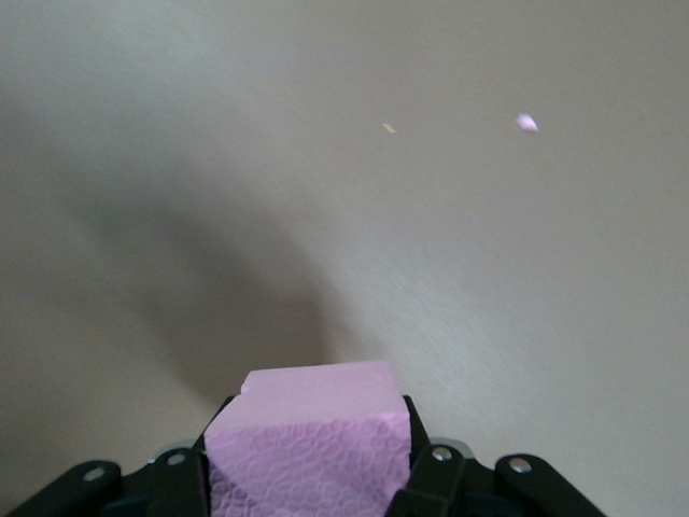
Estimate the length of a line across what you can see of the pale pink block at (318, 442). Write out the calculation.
True span ≈ 5.8 cm
Edge pixels: (208, 451), (411, 436)
Span in pixels = √((411 − 208)² + (451 − 436)²) = 204 px
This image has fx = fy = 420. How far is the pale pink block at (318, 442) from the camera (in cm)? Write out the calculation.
Distance = focal length × true span / span in pixels = 420 × 5.8 / 204 = 11.9 cm
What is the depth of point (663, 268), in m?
0.252
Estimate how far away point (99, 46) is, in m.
0.222
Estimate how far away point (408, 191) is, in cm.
23.8
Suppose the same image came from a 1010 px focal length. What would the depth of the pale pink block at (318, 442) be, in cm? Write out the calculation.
Distance = focal length × true span / span in pixels = 1010 × 5.8 / 204 = 28.7 cm
